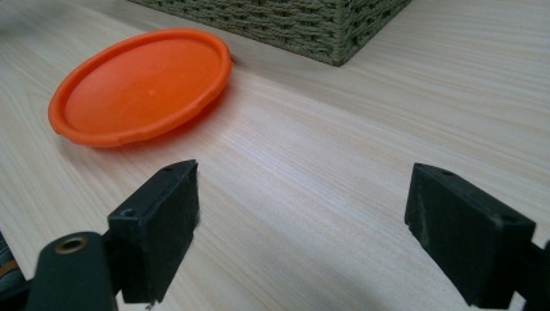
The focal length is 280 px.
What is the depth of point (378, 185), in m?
0.163
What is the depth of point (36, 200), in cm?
19.3
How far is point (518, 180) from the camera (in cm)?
15.3
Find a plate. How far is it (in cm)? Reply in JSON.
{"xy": [139, 84], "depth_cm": 25.2}
